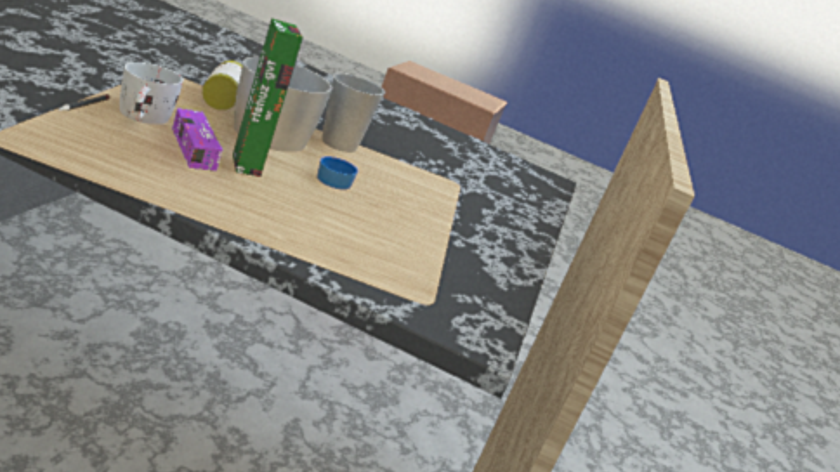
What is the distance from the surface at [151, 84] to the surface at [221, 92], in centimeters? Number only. 17.1
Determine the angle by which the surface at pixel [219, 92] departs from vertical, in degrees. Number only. 0
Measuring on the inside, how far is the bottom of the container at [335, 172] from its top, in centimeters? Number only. 2.3
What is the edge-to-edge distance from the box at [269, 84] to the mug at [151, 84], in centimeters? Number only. 10.9
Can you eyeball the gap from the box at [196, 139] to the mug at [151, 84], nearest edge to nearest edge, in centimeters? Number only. 1.2
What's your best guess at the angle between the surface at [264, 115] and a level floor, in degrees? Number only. 90
